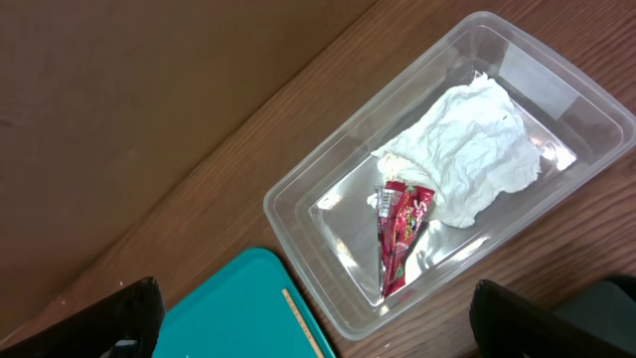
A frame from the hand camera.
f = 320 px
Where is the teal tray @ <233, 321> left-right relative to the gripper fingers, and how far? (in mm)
From here, 125mm to the left.

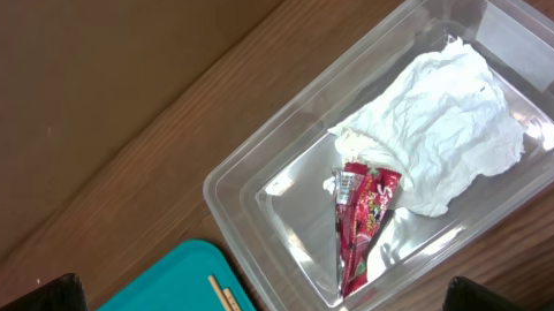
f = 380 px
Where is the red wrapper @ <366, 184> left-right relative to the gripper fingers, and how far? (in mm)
From here, 100mm to the right.

